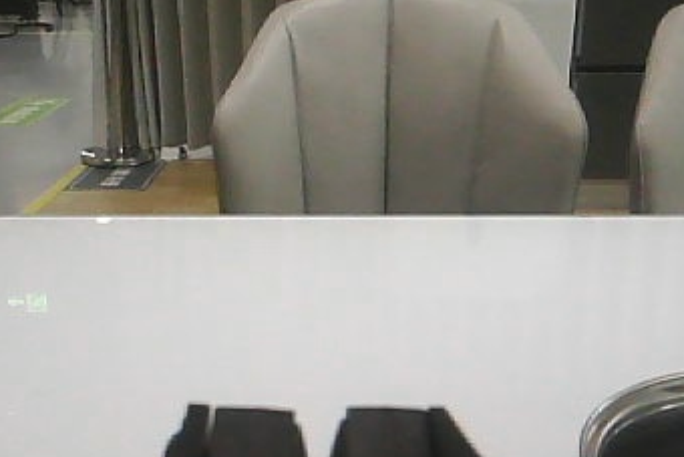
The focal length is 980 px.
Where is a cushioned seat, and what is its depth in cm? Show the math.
Location: (387, 97)
Opposite edges: (222, 99), (574, 99)
Size in the image = 574 - 222 = 352 px
True size ≈ 44.5 cm
Distance from the camera = focal length * true size / size in the image = 980 * 44.5 / 352 = 123.9 cm
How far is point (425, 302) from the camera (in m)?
0.717
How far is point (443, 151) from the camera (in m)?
1.328
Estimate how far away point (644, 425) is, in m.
0.378
